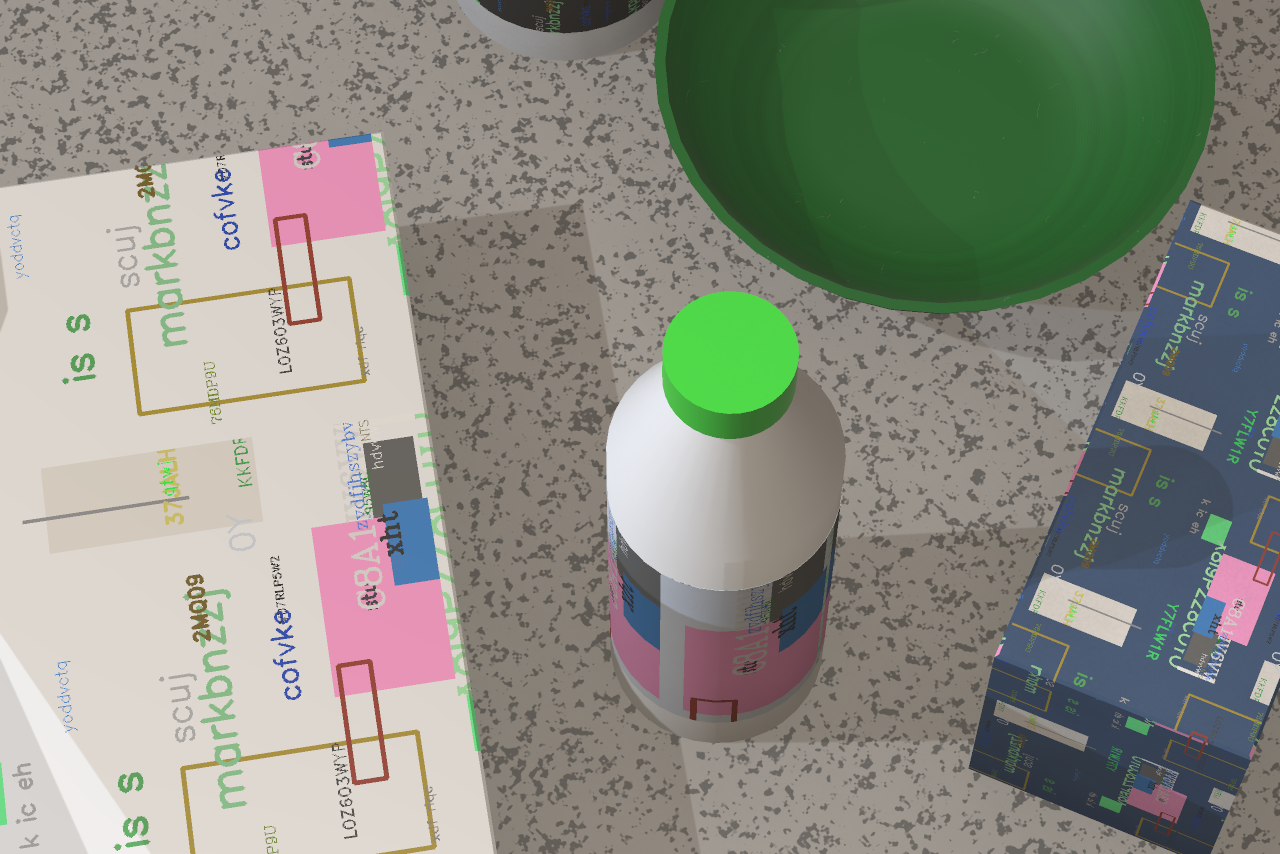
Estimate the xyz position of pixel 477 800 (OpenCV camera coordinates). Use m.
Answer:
(-0.039, 0.090, 0.893)

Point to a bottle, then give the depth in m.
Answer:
[722,524], 0.841 m

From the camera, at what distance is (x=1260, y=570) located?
2.922ft

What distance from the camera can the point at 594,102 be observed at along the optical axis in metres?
1.037

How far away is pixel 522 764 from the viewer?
0.954m

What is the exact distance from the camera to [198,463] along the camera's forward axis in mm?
931

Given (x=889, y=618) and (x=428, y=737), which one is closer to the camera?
(x=428, y=737)

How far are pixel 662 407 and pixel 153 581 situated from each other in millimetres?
157

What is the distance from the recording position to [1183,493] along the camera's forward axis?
89.9 centimetres

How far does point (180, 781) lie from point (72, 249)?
0.150m

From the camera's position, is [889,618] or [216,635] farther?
[889,618]

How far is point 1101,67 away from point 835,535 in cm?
20.9

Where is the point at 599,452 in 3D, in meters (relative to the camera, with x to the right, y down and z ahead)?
(-0.011, 0.007, 0.991)

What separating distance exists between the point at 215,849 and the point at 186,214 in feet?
0.569

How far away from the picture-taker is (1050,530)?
0.895 m

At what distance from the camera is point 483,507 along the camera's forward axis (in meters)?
0.984

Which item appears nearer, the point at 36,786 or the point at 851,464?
the point at 36,786

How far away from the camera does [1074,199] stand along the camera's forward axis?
101.5cm
